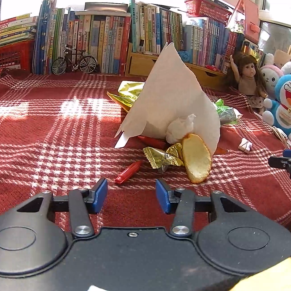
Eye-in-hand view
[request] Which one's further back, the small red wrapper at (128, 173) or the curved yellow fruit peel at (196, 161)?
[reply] the curved yellow fruit peel
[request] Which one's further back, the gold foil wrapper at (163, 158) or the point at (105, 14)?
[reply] the point at (105, 14)
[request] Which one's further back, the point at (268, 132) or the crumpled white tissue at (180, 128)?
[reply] the point at (268, 132)
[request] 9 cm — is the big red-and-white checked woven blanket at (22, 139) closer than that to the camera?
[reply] no
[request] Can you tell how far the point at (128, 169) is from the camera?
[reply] about 20.1 cm
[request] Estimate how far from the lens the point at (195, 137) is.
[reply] about 23.3 cm
